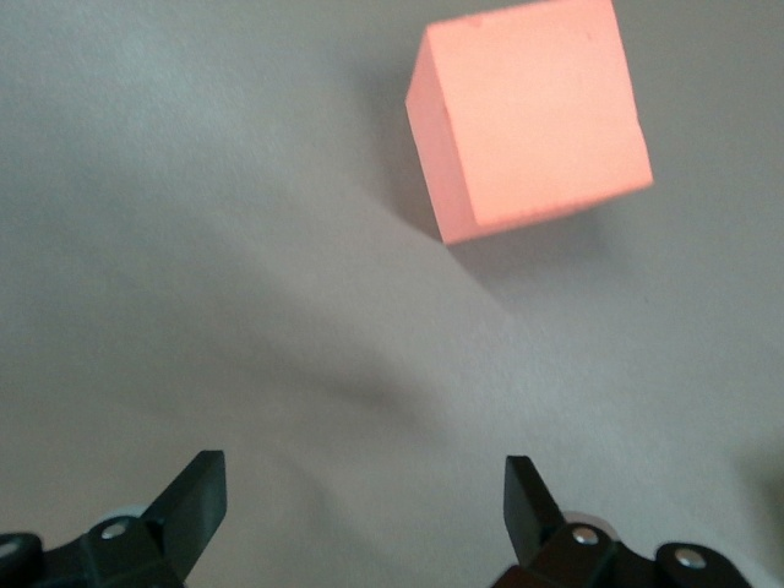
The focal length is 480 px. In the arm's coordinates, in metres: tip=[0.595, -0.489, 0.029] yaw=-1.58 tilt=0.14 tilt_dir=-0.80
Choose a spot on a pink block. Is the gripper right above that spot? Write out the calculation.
Pink block: pixel (529, 137)
Spot straight below the gripper: (363, 448)
Offset right in the image ≈ 0.051 m
Offset up in the image ≈ 0.109 m
Image right, in the arm's axes = (cos(yaw), sin(yaw)) = (cos(-1.58), sin(-1.58)) = (-0.009, -1.000)
Image up, in the arm's axes = (-sin(yaw), cos(yaw)) = (1.000, -0.009)
Move = offset right × image right + offset up × image up = 0.051 × (-0.009, -1.000) + 0.109 × (1.000, -0.009) = (0.109, -0.052) m
New position = tip + move = (0.595, -0.489) + (0.109, -0.052) = (0.704, -0.541) m
Length of the move = √(0.109² + (-0.052)²) = 0.121 m
Lined up (within 0.02 m)? 0.121 ≥ 0.02, so no
